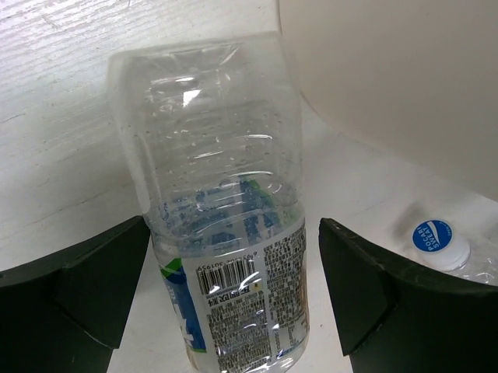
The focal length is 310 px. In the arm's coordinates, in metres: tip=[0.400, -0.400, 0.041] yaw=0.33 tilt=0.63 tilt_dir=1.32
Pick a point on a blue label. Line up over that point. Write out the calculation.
Blue label: pixel (433, 235)
Spot straight below the gripper: (232, 223)
Gap right in the picture ≈ 0.143 m
Gap up in the picture ≈ -0.034 m
Picture right, in the arm's axes = (cos(yaw), sin(yaw)) = (cos(0.33), sin(0.33)) = (0.946, 0.324)
Picture up, in the arm's axes = (-sin(yaw), cos(yaw)) = (-0.324, 0.946)
Move = gap right × picture right + gap up × picture up = 0.143 × (0.946, 0.324) + (-0.034) × (-0.324, 0.946) = (0.146, 0.014) m
Target = tip + move = (0.400, -0.400) + (0.146, 0.014) = (0.546, -0.386) m
Distance to move = √(0.146² + 0.014²) = 0.147 m
Lined up already (within 0.02 m)? 0.147 ≥ 0.02, so no
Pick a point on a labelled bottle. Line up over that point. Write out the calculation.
Labelled bottle: pixel (206, 112)
Spot straight below the gripper: (232, 223)
Gap right in the picture ≈ -0.005 m
Gap up in the picture ≈ 0.050 m
Picture right, in the arm's axes = (cos(yaw), sin(yaw)) = (cos(0.33), sin(0.33)) = (0.946, 0.324)
Picture up, in the arm's axes = (-sin(yaw), cos(yaw)) = (-0.324, 0.946)
Move = gap right × picture right + gap up × picture up = -0.005 × (0.946, 0.324) + 0.050 × (-0.324, 0.946) = (-0.021, 0.046) m
Target = tip + move = (0.400, -0.400) + (-0.021, 0.046) = (0.379, -0.354) m
Distance to move = √((-0.021)² + 0.046²) = 0.051 m
Lined up already (within 0.02 m)? 0.051 ≥ 0.02, so no
